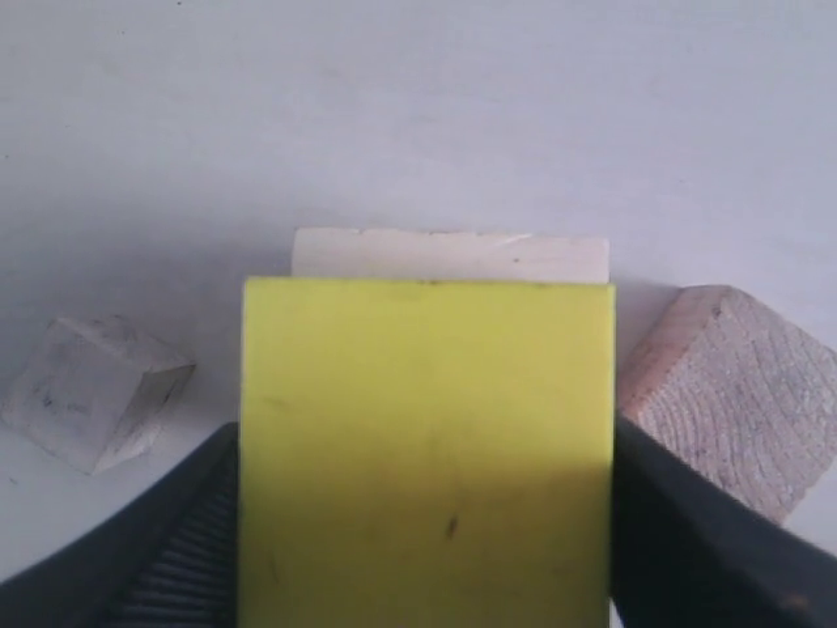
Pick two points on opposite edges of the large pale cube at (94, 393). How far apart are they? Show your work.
Actual size ~ 5.3 cm
Endpoints: (56, 456), (135, 327)
Size in pixels = sqrt((135 - 56)**2 + (456 - 327)**2) = 151 px
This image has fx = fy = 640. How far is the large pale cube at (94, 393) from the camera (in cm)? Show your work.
Depth = focal length * actual size / size in pixels = 640 * 5.3 / 151 = 22.5 cm
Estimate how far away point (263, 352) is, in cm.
9.6
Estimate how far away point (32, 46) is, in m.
0.264
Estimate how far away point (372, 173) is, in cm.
24.5
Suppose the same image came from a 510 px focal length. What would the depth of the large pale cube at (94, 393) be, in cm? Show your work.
Depth = focal length * actual size / size in pixels = 510 * 5.3 / 151 = 17.9 cm
